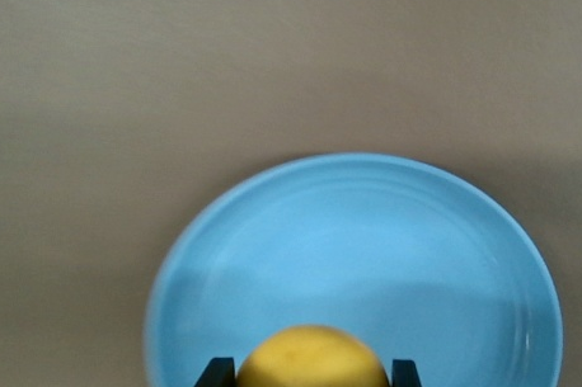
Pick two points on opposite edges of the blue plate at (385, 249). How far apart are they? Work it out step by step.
Physical size ≈ 18.6 cm
Opposite edges: (163, 266), (559, 314)
Size in pixels = √((559 - 163)² + (314 - 266)²) = 399 px
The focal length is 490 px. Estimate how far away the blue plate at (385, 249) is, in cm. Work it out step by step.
Depth = focal length × physical size / size in pixels = 490 × 18.6 / 399 = 22.8 cm
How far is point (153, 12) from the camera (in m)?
0.222
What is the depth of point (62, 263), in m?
0.250
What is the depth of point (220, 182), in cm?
24.0
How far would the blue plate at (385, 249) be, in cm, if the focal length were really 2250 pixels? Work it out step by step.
Depth = focal length × physical size / size in pixels = 2250 × 18.6 / 399 = 104.9 cm
